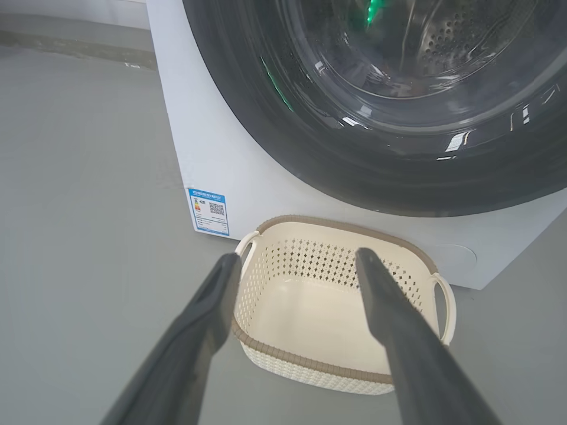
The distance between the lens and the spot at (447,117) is 32 cm.
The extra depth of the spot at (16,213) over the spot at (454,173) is 27 cm.
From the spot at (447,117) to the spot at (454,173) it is 7 cm.
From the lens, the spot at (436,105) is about 32 cm away.
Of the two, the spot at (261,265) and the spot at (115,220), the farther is the spot at (115,220).
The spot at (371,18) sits 29 cm from the camera.
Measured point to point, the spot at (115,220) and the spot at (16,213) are 20 cm apart.
